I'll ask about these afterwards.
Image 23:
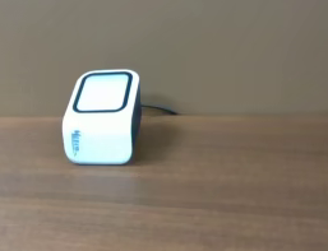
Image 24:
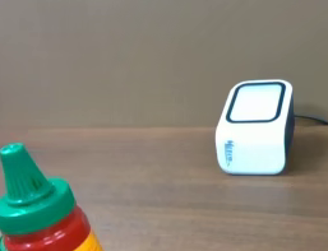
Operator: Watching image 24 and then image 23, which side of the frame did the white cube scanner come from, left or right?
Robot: Right
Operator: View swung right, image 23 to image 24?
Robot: No
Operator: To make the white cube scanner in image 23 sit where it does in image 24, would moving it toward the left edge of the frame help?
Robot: No
